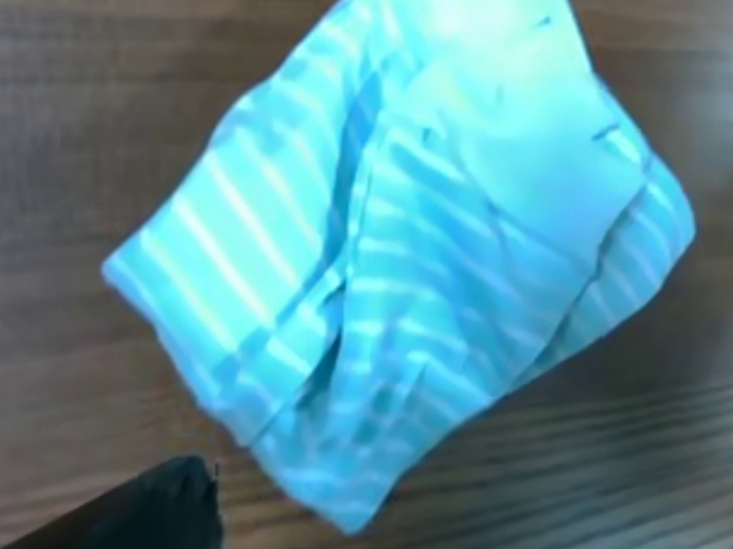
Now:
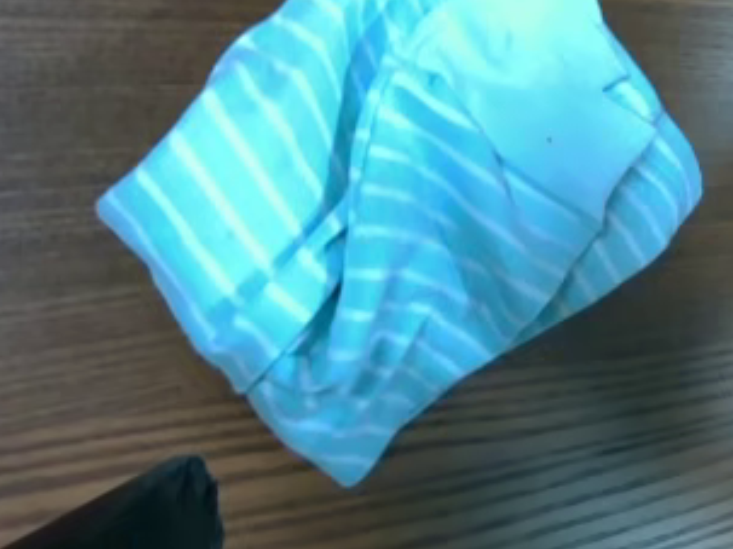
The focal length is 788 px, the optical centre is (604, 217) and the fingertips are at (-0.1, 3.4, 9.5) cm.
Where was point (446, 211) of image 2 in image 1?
[442, 262]
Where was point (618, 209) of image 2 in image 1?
[611, 253]
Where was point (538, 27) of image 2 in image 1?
[528, 80]
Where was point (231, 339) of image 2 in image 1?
[234, 395]
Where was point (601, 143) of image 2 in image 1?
[593, 190]
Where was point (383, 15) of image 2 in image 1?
[378, 73]
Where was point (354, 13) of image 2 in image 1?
[350, 72]
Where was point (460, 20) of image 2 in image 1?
[453, 75]
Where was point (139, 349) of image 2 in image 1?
[145, 403]
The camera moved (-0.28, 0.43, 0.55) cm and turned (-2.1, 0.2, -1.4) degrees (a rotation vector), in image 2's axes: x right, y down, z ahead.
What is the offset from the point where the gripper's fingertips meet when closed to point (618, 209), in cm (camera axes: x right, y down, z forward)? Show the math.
Match in image 1: (611, 253)
Lens distortion: small
Corrected for the turn = (611, 253) rotated by (2.1, -0.2, 1.4) degrees = (608, 224)
Shift in y = 224 − 209 = 15 px
Pixels from centre = 224 − 217 = 7 px
Depth = (focal length × move down − pixels from centre × move ahead) / shift = (788 × 0.43 − 7 × 0.55) / 15 = (338.84 − 3.85) / 15 = 334.99 / 15 = 22.3 cm
Right of the camera = (x − centre x) × depth / focal length = (618 − 604) × 22.3 / 788 = 0.4 cm
Down from the camera = (y − centre y) × depth / focal length = (209 − 217) × 22.3 / 788 = -0.2 cm
From the fingertips = (right, down, depth) − fingertips = (0.4, -0.2, 22.3) − (-0.1, 3.4, 9.5) = (0.5, -3.6, 12.8) cm
Would the fingertips close on that exact spot? no
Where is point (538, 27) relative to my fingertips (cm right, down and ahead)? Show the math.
Match in image 1: (528, 80)
Lens distortion: small
Corrected for the turn = (528, 80) rotated by (2.1, -0.2, 1.4) degrees = (528, 48)
Shift in y = 48 − 27 = 21 px
Pixels from centre = 48 − 217 = -169 px
Depth = (focal length × move down − pixels from centre × move ahead) / shift = (788 × 0.43 − (-169) × 0.55) / 21 = (338.84 − (-92.95)) / 21 = 431.79 / 21 = 20.6 cm
Right of the camera = (x − centre x) × depth / focal length = (538 − 604) × 20.6 / 788 = -1.7 cm
Down from the camera = (y − centre y) × depth / focal length = (27 − 217) × 20.6 / 788 = -5.0 cm
From the fingertips = (right, down, depth) − fingertips = (-1.7, -5.0, 20.6) − (-0.1, 3.4, 9.5) = (-1.6, -8.4, 11.1) cm
Would the fingertips close on that exact spot? no
